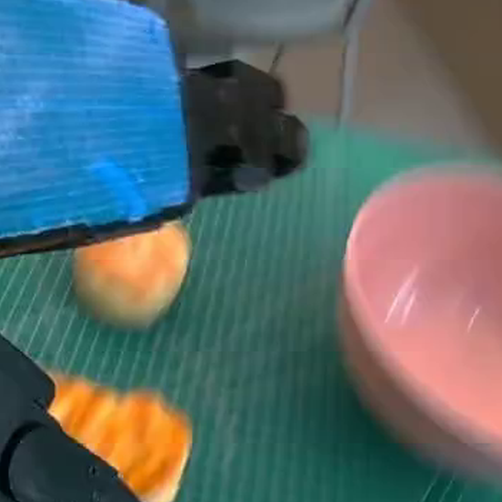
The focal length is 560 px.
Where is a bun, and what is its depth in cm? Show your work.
Location: (131, 276)
Edge pixels: (77, 297), (187, 265)
Size in the image = sqrt((187 - 77)**2 + (297 - 265)**2) = 115 px
Physical size ~ 7.3 cm
Depth = focal length * physical size / size in the image = 560 * 7.3 / 115 = 35.5 cm
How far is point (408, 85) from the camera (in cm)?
176.0
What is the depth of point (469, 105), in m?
1.738
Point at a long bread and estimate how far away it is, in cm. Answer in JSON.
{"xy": [122, 442], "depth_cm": 27.5}
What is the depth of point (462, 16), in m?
2.048
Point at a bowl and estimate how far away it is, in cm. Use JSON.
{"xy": [501, 340], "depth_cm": 36.7}
